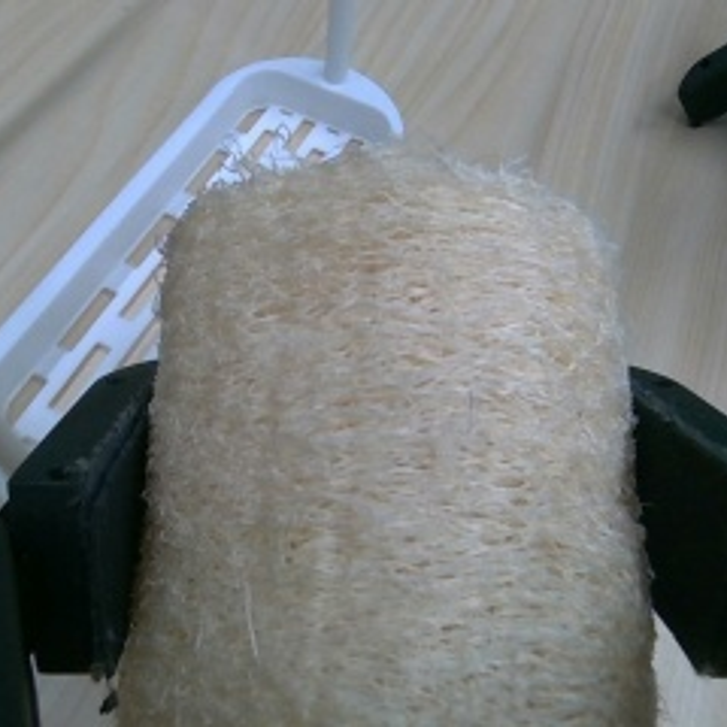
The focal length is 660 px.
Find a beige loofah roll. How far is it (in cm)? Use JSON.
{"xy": [395, 574], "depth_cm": 6.2}
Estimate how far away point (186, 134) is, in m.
0.21
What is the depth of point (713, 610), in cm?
7.1
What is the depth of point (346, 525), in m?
0.06
